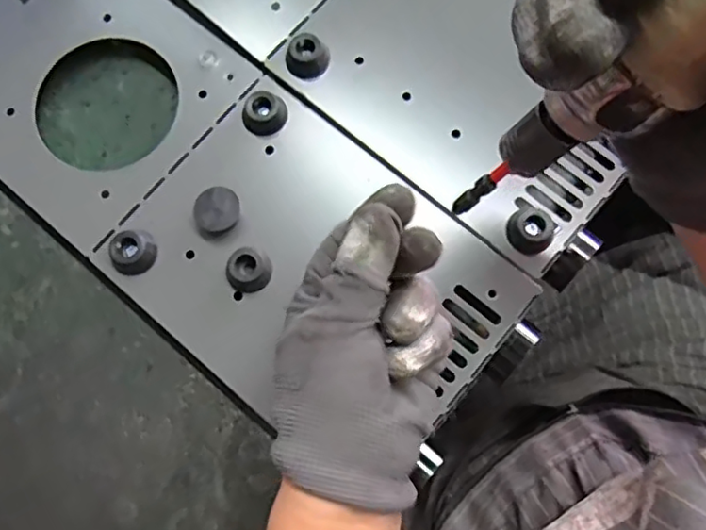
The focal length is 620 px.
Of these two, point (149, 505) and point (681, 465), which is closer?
point (681, 465)

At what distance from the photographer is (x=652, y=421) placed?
399mm

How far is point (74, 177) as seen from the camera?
0.362 meters

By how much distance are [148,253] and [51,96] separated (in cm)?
13.3

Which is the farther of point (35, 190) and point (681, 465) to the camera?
point (35, 190)

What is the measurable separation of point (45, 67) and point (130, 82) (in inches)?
2.01

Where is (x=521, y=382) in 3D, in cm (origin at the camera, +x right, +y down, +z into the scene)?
(15.5, 10.8, 56.6)

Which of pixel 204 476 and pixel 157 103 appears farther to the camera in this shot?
pixel 157 103

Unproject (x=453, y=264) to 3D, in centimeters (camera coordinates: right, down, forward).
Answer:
(5.5, 0.0, 33.8)

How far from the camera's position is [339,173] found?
356 mm

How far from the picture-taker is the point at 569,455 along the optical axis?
15.00 inches

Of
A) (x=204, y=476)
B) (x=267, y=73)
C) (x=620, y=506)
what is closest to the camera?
(x=620, y=506)

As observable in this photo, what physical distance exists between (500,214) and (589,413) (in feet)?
0.545

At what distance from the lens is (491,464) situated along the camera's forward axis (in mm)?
411

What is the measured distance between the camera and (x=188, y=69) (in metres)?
0.373

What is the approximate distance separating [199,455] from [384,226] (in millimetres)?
177

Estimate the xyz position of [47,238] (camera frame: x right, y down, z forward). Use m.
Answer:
(-0.182, -0.016, 0.367)

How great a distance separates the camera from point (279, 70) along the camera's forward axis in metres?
0.370

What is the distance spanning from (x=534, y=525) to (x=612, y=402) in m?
0.109

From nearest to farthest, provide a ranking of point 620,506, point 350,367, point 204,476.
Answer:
1. point 350,367
2. point 620,506
3. point 204,476

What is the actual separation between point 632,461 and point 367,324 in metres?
0.222

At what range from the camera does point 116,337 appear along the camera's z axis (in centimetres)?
34.9

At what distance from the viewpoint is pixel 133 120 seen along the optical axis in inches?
15.08
